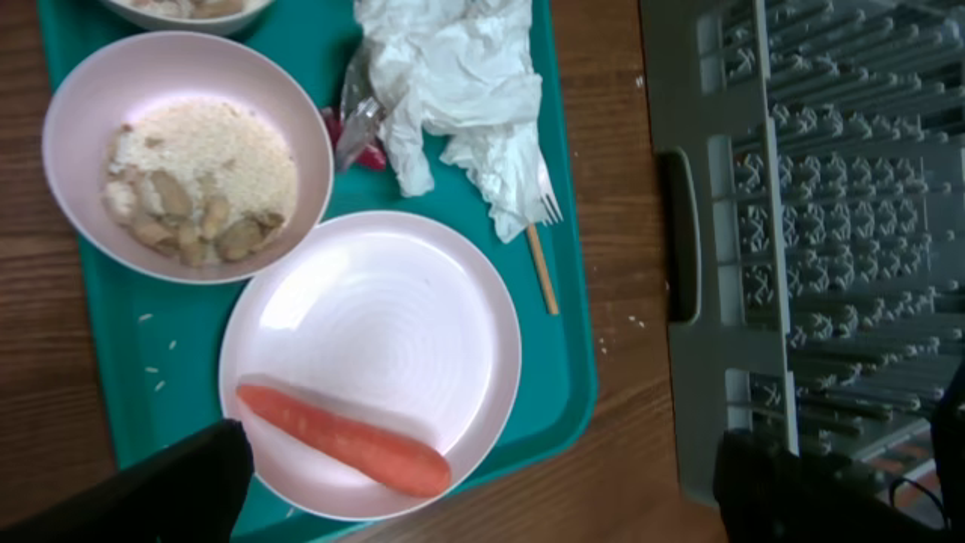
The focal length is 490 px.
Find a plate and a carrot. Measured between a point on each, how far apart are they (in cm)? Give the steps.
Plate: at (373, 325), depth: about 31.2 cm
Carrot: at (403, 465), depth: about 28.7 cm
Gap across the image: about 8.3 cm
Depth gap = 31.2 - 28.7 = 2.5 cm
Straight-line distance = sqrt(gap across the image^2 + depth gap^2) = sqrt(8.3^2 + 2.5^2) = 8.7 cm
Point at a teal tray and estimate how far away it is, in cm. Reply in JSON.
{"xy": [306, 35], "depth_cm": 29.9}
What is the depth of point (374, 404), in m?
0.312
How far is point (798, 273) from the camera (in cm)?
47.8
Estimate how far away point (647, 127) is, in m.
0.436
